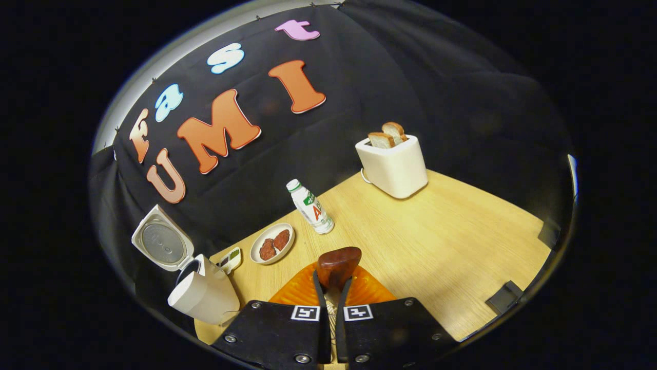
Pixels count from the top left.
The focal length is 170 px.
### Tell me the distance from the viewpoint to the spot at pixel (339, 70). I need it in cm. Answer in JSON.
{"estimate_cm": 55.8}

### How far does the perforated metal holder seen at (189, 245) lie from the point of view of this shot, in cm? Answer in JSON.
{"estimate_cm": null}

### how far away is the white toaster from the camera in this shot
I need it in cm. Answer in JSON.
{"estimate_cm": 36.4}

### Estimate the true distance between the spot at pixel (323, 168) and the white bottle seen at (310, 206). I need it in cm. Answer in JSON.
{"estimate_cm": 34.7}

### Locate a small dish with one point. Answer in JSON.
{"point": [231, 259]}

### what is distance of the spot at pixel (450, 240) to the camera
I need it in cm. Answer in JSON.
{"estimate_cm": 23.5}

